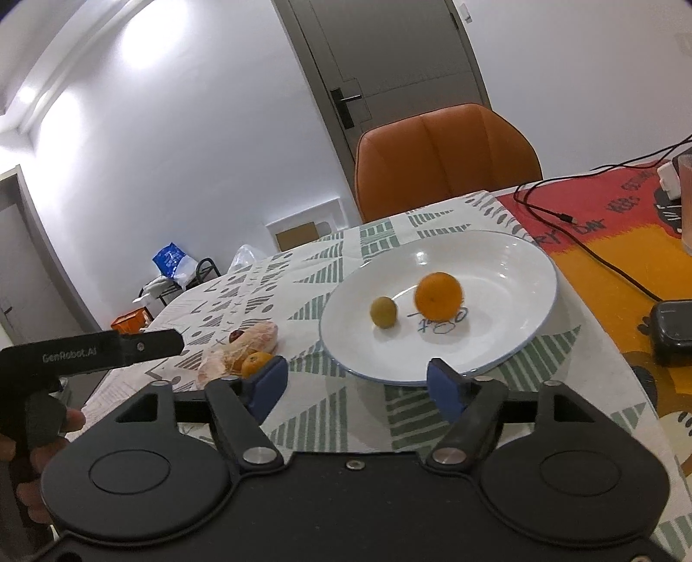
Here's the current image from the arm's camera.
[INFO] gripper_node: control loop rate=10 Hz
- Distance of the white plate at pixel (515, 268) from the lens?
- 0.27 meters.
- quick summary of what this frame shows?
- A black gripper faces a table with a patterned cloth, where a big shallow dish holds two round fruits, with a chair and a door behind.
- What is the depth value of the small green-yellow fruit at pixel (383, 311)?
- 0.29 meters.
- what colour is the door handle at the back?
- black
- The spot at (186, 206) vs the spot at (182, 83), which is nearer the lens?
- The spot at (182, 83).
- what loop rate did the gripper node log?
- 10 Hz
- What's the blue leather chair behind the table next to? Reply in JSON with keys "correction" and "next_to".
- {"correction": "the chair is brown-orange, not blue", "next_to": "the far edge of the table"}
